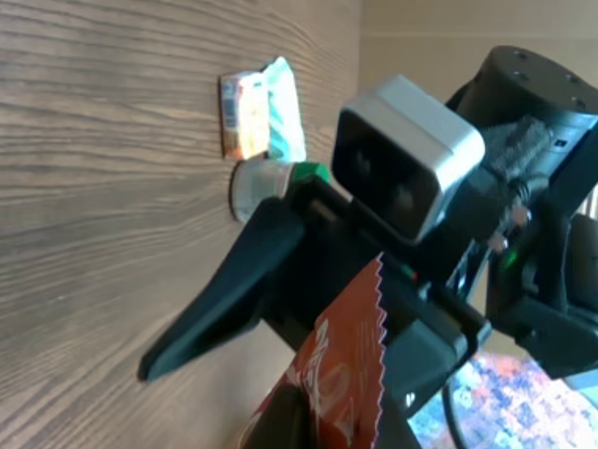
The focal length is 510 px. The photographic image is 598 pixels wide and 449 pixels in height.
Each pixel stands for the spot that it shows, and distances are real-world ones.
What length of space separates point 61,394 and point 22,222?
0.362ft

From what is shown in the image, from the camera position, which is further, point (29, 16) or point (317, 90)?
point (317, 90)

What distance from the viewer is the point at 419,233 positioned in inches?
6.71

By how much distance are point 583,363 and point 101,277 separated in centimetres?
28.9

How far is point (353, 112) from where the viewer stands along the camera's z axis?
0.158m

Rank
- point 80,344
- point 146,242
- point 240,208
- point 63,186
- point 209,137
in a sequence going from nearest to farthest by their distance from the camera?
point 63,186
point 80,344
point 146,242
point 209,137
point 240,208

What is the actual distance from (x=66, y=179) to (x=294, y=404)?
0.866 feet

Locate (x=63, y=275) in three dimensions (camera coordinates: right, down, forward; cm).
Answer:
(-13.8, 3.0, 30.6)

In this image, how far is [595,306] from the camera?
0.796 feet

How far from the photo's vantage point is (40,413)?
0.298 metres

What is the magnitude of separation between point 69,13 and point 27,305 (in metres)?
0.165

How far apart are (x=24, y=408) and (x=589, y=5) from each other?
95.2 centimetres

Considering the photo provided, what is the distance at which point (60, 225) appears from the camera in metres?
0.300

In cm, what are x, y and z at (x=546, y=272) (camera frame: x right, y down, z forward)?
(12.3, 2.4, 24.7)

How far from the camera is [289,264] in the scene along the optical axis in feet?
0.668

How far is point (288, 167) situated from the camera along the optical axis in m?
0.488

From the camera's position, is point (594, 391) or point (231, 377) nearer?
point (594, 391)

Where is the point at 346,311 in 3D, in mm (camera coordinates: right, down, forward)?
(8, 15, 86)

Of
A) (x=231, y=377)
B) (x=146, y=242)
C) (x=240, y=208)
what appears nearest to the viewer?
(x=146, y=242)

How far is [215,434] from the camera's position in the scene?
514 mm

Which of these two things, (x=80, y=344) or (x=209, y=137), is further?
(x=209, y=137)

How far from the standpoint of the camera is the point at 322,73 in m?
0.757
